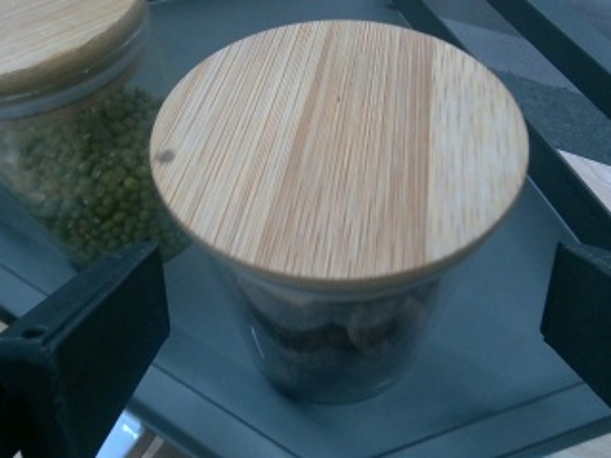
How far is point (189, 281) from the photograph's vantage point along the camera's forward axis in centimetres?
14.9

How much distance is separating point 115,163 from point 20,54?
0.033 m

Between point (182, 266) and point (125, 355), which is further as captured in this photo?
point (182, 266)

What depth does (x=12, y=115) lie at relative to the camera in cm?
9.5

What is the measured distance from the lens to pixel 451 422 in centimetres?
11.9

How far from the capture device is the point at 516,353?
0.418 ft

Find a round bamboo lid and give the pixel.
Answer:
(340,151)

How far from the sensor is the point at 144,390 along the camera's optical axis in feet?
0.351

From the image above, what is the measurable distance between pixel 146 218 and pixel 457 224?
10.3cm

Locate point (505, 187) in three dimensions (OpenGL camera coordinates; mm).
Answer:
(31, 6, -63)

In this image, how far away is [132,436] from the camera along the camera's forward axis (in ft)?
0.414

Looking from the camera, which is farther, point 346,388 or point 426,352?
point 426,352

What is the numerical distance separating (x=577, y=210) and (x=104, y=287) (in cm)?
15.2

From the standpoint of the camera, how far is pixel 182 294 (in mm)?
146

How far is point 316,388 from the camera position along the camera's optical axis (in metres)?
0.109

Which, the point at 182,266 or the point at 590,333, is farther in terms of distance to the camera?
the point at 182,266

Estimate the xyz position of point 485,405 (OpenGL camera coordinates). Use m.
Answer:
(0.053, -0.052, -0.120)

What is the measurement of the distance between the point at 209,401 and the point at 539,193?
0.456ft
